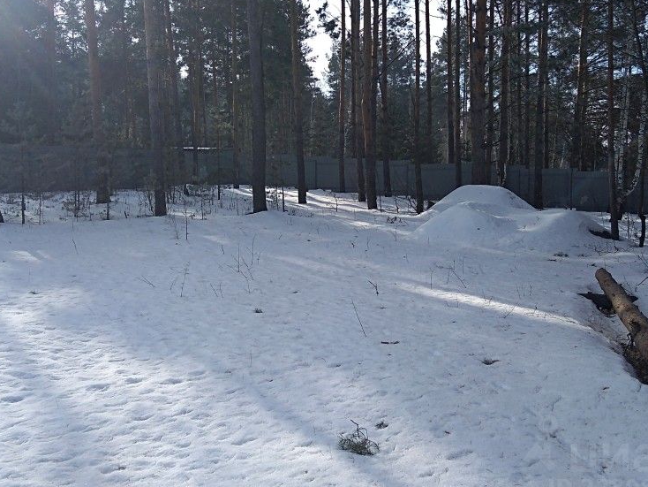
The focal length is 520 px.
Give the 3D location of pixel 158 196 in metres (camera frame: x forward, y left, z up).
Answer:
(14.18, 4.48, 1.29)

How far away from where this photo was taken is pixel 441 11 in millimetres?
21911

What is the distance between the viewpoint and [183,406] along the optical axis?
3909 mm

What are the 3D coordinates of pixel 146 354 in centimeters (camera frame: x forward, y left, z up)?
(490, 163, -101)

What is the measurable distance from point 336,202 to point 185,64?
14.6m

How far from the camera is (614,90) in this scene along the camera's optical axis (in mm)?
13001

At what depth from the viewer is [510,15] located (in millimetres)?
16647

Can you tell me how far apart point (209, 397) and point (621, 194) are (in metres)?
16.7

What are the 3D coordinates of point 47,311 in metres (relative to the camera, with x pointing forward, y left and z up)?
(6.11, 3.17, -0.77)

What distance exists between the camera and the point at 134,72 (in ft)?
92.2

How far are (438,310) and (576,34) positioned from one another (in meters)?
15.0

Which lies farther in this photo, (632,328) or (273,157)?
(273,157)

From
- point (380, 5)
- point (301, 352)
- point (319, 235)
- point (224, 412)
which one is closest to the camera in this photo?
point (224, 412)

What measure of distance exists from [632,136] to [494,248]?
6.40 m

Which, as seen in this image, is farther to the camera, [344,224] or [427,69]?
[427,69]

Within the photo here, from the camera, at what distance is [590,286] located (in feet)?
25.5

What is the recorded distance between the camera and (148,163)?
73.7 feet

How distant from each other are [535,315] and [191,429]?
13.7 feet

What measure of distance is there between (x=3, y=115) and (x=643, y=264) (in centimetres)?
2479

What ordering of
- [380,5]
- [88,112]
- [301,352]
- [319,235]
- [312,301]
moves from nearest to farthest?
[301,352], [312,301], [319,235], [88,112], [380,5]

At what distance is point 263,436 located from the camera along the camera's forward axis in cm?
352

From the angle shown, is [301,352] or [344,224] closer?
[301,352]

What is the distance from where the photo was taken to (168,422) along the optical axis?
366cm
